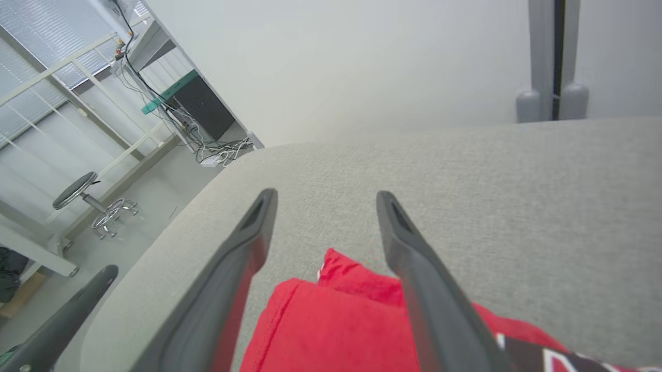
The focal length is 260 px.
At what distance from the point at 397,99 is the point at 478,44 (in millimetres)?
206

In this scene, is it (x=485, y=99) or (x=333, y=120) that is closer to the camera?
(x=485, y=99)

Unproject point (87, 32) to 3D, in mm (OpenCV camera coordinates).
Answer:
(-2216, -1409, 2191)

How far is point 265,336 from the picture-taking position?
0.176 metres

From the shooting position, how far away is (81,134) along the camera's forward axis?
2498mm

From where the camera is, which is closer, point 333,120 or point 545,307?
point 545,307

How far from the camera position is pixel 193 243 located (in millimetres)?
398

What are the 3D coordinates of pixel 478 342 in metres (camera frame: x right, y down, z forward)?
(0.031, 0.033, 0.052)

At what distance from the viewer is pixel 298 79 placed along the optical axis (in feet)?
2.431

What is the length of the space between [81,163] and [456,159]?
11.572ft

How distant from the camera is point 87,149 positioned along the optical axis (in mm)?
2552

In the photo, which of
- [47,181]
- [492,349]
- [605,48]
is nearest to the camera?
[492,349]

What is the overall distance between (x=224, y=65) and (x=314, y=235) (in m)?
0.803

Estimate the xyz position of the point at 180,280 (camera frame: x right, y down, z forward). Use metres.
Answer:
(-0.203, 0.129, 0.340)

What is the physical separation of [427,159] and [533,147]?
10.1 centimetres

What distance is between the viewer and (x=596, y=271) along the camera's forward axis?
0.148m

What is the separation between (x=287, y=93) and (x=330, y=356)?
2.559 feet

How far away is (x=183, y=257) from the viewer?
0.384 metres

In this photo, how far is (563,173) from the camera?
0.679ft

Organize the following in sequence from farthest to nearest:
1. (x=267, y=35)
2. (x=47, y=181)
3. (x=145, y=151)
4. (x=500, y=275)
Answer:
(x=145, y=151) → (x=47, y=181) → (x=267, y=35) → (x=500, y=275)

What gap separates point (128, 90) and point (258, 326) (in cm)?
326.4

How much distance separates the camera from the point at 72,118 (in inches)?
94.82

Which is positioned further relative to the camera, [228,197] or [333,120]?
[333,120]
